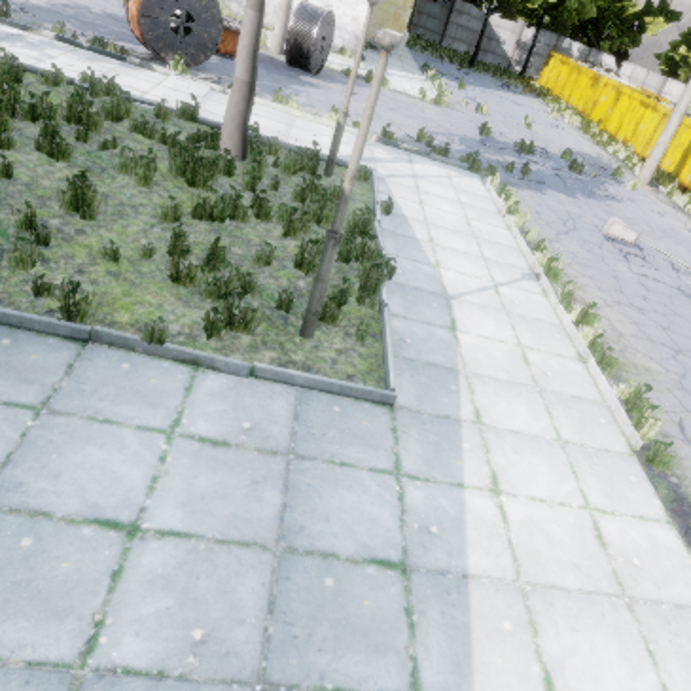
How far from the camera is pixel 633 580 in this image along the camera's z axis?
5.17 m

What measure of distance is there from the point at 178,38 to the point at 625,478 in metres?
14.9

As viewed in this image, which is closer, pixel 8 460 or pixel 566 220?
pixel 8 460

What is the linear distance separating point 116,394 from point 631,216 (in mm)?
16283

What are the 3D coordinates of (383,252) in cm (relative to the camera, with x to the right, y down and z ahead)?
(64, -145, 939)

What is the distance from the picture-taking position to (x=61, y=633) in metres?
3.80

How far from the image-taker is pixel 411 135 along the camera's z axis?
17280 millimetres

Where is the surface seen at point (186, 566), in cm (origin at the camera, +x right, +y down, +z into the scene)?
(-105, 151, 433)

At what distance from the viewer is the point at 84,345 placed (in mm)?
6007

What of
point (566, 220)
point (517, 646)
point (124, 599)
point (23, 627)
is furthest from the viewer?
point (566, 220)

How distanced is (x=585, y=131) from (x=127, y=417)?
30141 mm

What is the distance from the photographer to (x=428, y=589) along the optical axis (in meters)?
4.61

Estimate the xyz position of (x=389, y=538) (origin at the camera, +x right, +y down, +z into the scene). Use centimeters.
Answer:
(38, 156, 493)

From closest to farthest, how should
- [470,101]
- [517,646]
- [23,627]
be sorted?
[23,627] < [517,646] < [470,101]

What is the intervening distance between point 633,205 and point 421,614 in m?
18.0

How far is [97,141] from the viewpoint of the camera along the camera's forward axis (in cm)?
1033

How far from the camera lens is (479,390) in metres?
7.10

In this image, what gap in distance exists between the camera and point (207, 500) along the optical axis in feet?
15.9

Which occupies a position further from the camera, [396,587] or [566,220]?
[566,220]

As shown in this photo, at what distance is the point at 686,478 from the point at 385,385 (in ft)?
12.2

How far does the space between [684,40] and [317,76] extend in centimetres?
3152

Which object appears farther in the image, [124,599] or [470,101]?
[470,101]

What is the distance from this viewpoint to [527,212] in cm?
1307
